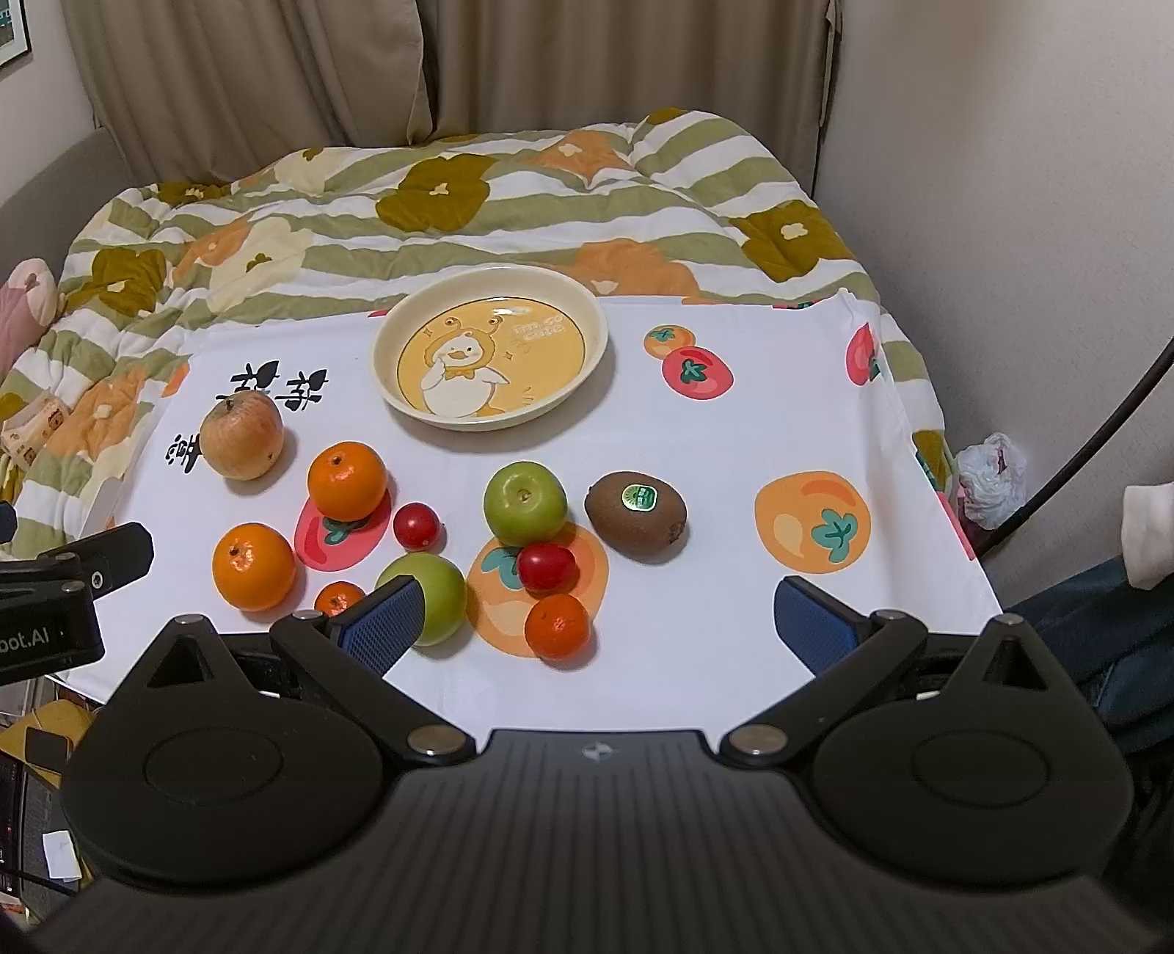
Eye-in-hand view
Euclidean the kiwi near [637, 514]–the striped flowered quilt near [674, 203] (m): 0.753
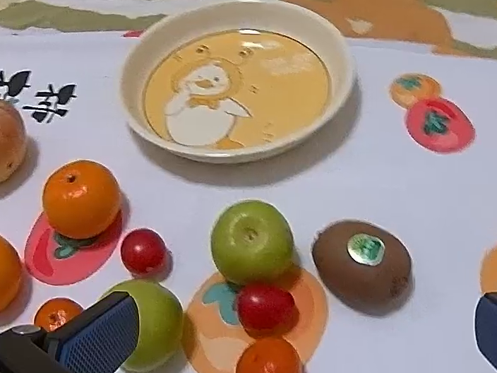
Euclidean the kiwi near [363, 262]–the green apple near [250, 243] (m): 0.069
